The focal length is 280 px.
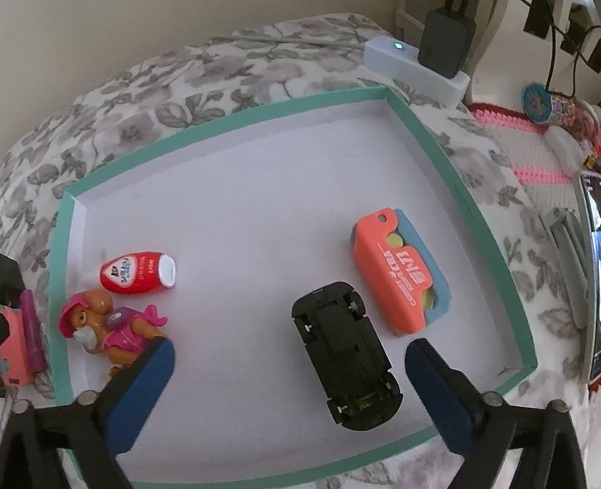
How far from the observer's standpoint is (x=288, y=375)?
0.141 metres

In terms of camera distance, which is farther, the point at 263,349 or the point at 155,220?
the point at 155,220

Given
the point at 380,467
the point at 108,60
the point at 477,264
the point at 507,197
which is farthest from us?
the point at 108,60

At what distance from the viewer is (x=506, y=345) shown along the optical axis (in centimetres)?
13.3

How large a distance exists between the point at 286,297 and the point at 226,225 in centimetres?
6.4

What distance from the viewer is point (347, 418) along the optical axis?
0.108m

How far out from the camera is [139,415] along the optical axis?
0.067m

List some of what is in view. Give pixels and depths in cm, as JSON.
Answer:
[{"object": "upturned black toy car", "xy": [346, 353], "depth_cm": 12.1}, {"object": "orange-and-blue case", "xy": [400, 270], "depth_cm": 13.9}, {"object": "white power strip", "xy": [414, 69], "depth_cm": 22.4}, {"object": "red bottle", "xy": [138, 276], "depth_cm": 14.8}, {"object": "teal-rimmed white tray", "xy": [459, 191], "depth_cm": 16.0}, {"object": "black adapter", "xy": [445, 44], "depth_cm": 18.0}]

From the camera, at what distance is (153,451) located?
120 mm

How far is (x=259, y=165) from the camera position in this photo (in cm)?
20.0

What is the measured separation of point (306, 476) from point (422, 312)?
3.94 inches

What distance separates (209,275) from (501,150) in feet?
0.946

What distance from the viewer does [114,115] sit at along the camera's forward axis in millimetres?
257

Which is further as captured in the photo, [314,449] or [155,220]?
[155,220]

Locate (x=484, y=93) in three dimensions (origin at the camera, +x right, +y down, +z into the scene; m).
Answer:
(0.215, -0.177, 0.235)

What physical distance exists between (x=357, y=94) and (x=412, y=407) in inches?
8.77

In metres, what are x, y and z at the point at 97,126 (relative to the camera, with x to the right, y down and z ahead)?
(-0.246, -0.149, 0.253)

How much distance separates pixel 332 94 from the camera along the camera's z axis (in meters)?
0.194
